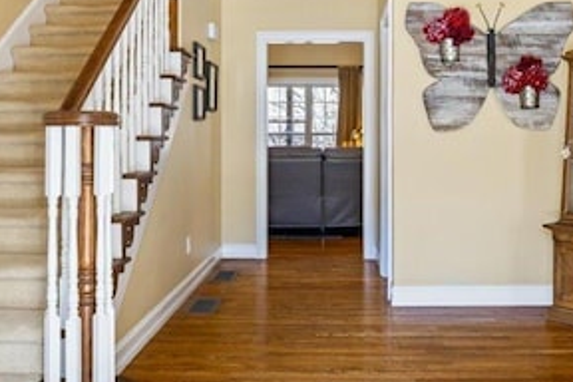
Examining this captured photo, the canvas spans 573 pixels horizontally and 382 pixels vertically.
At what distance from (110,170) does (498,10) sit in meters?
2.84

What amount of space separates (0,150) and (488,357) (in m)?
2.85

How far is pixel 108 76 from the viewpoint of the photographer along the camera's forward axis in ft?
9.42

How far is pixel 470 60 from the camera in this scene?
396 centimetres

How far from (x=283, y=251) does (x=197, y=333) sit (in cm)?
253

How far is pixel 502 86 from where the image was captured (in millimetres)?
3954

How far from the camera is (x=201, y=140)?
16.1 ft

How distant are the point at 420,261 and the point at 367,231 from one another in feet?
5.10

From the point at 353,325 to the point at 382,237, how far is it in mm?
1409

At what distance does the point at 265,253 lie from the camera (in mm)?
5826

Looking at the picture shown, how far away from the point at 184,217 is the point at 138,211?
1143 millimetres

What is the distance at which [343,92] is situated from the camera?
11.4m

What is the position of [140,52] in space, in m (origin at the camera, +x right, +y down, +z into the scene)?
(-0.80, -0.76, 3.33)

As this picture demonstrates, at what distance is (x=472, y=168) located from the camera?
4059mm

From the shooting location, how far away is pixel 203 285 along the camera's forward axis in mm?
4828

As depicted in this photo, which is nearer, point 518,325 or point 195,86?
point 518,325

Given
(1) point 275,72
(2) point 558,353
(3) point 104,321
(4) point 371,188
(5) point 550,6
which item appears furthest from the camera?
(1) point 275,72

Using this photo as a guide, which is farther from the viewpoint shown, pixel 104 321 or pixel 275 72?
pixel 275 72

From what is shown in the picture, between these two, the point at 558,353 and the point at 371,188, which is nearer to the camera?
the point at 558,353

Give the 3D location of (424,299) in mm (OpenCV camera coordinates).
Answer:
(932, 713, 4157)

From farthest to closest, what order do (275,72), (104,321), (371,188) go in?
(275,72)
(371,188)
(104,321)

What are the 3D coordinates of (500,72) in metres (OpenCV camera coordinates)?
(1.43, -0.79, 3.95)

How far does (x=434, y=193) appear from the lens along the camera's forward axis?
161 inches
